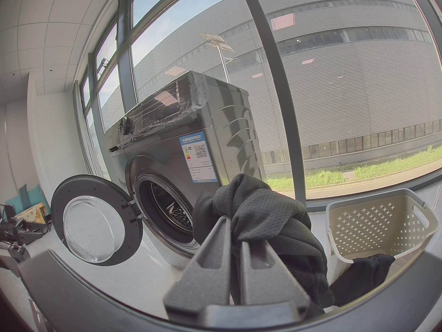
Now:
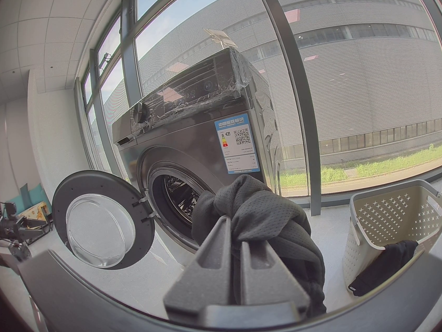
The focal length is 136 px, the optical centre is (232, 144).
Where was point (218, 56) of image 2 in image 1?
[180, 80]
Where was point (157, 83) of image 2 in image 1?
[150, 90]
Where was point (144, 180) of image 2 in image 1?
[133, 184]
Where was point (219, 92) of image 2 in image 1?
[179, 113]
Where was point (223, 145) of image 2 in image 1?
[187, 158]
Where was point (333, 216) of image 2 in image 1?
[318, 222]
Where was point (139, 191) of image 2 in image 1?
[128, 194]
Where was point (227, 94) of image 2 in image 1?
[186, 115]
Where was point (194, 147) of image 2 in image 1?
[166, 158]
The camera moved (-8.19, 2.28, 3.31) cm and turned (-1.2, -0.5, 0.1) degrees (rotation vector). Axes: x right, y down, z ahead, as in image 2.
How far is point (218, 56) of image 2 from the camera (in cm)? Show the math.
In image 1: (180, 80)
Lens distortion: too large to triangulate
Depth ≈ 22.5 cm
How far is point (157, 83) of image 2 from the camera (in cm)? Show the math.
In image 1: (150, 90)
Lens distortion: too large to triangulate
Depth ≈ 115.5 cm
